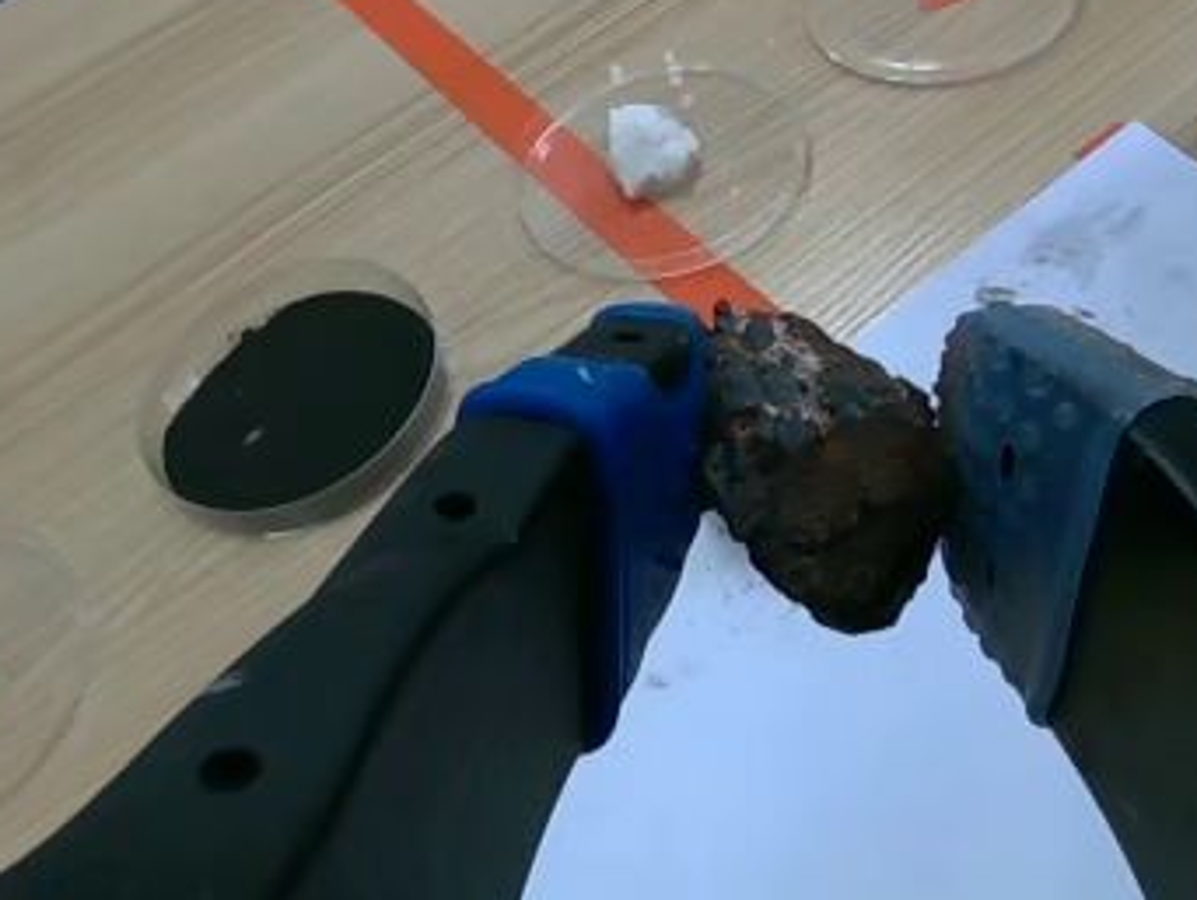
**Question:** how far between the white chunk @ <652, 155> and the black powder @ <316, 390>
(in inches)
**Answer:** 4.8

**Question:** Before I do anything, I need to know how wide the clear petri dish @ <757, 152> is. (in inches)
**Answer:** 3.6

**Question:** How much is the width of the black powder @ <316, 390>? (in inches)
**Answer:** 3.1

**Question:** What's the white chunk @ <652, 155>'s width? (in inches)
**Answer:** 1.0

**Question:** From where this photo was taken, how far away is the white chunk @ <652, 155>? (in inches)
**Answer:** 16.4

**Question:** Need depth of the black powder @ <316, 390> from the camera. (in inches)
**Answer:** 15.6

